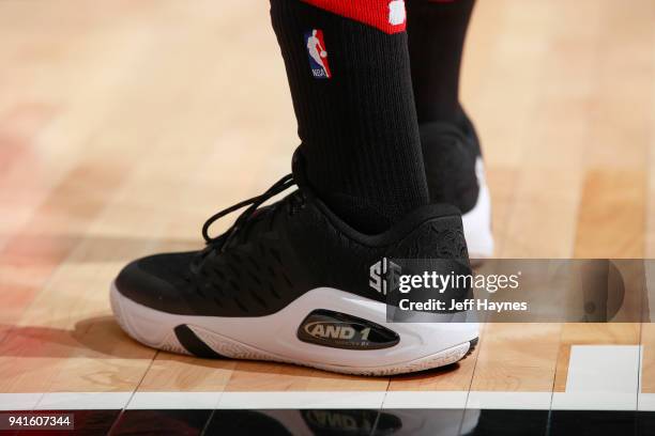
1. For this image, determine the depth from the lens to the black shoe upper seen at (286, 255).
The black shoe upper seen at (286, 255) sits about 151 cm away.
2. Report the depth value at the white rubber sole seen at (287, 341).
Roughly 152 cm from the viewpoint.
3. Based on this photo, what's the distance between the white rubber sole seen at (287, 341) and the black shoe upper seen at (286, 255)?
It's about 8 cm.
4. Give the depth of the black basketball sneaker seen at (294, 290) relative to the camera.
Approximately 151 cm.
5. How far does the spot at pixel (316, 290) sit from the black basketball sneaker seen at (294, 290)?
Looks like 2 cm.
